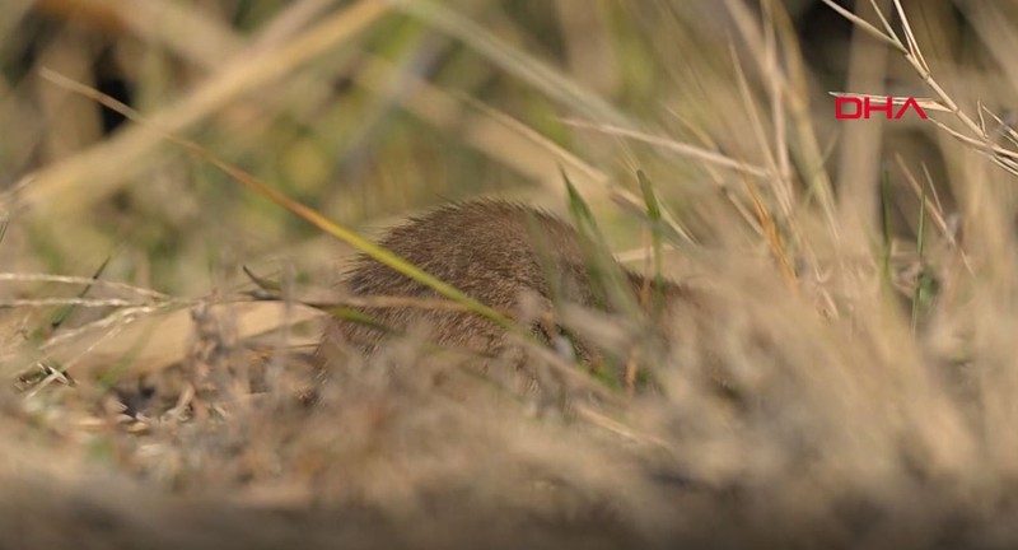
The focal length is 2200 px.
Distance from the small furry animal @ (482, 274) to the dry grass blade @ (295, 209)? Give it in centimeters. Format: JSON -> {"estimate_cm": 5.6}
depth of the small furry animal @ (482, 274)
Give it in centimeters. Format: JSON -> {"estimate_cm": 62.6}
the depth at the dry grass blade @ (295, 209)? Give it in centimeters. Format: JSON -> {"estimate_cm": 61.5}
